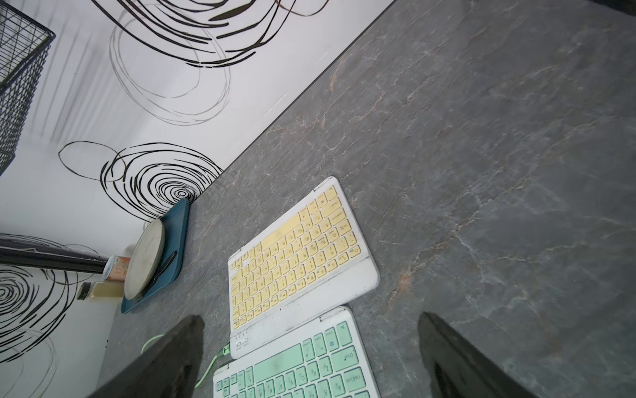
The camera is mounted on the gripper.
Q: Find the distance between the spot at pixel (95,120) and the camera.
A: around 17.5 in
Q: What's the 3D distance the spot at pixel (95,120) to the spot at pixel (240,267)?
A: around 16.2 in
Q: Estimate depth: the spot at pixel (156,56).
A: around 15.2 in
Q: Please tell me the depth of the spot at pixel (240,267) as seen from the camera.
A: around 14.5 in
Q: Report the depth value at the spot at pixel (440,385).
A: around 3.3 in
